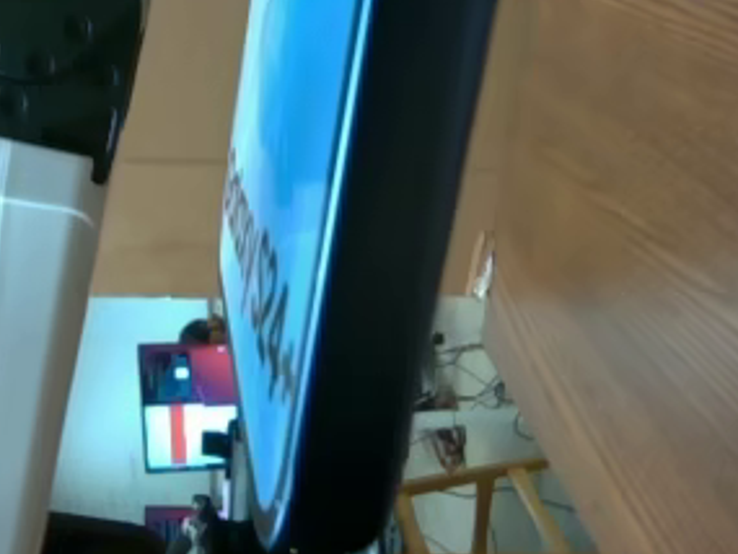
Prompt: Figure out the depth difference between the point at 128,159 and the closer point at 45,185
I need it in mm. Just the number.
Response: 547

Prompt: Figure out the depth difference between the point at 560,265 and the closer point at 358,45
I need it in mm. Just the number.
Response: 677

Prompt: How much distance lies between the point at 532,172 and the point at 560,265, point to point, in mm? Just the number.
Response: 97

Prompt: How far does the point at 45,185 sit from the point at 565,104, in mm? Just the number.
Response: 547

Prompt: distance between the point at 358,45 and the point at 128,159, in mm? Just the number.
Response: 767

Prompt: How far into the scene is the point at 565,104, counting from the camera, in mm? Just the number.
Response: 701

